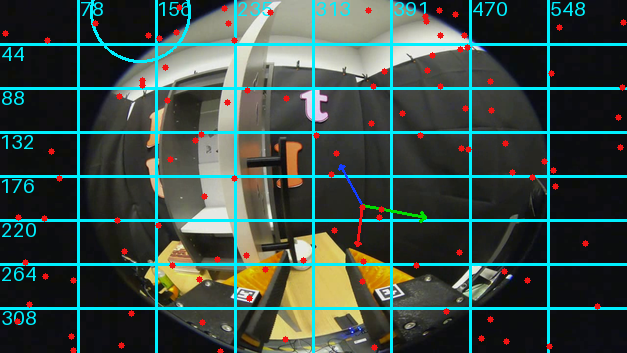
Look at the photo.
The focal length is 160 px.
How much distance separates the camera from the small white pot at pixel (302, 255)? approximately 604 mm
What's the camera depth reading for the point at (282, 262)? approximately 118 mm
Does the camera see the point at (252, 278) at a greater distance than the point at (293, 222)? no
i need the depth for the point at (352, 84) approximately 1010 mm
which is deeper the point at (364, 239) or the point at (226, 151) the point at (364, 239)
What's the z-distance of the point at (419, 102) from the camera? approximately 618 mm
